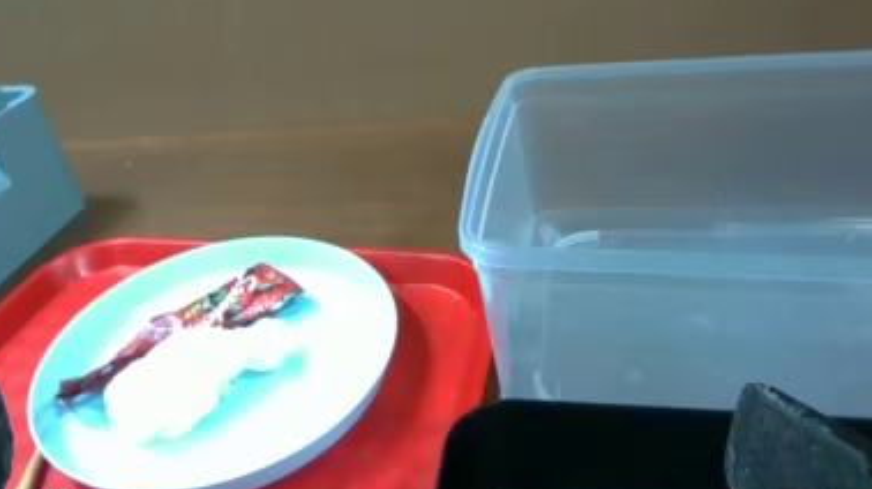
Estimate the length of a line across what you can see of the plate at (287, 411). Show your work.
Physical span ≈ 17.8 cm
Edges: (35, 444), (392, 301)
Apparent span = √((392 − 35)² + (444 − 301)²) = 385 px
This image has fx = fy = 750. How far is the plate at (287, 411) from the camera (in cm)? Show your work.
Distance = focal length × physical span ÷ apparent span = 750 × 17.8 ÷ 385 = 34.7 cm
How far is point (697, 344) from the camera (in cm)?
26.6
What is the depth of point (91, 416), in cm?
36.3
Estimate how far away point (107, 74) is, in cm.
69.6
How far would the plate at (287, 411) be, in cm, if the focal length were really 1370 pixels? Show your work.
Distance = focal length × physical span ÷ apparent span = 1370 × 17.8 ÷ 385 = 63.3 cm
